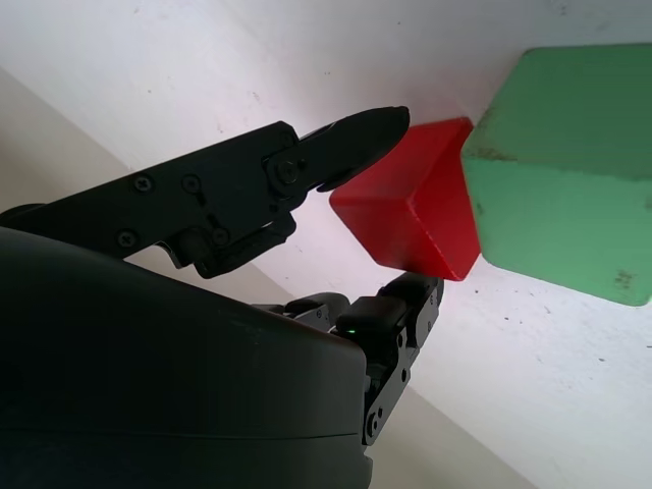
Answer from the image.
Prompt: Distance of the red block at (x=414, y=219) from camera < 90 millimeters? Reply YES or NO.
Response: NO

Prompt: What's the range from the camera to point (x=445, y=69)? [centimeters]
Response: 14.2 centimeters or so.

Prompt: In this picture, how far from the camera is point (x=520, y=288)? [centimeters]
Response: Around 22.7 centimeters.

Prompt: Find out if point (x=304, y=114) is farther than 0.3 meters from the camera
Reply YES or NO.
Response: NO

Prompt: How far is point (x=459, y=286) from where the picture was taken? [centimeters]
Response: 27.1 centimeters from the camera.

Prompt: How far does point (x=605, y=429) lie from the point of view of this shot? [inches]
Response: Roughly 12.4 inches.

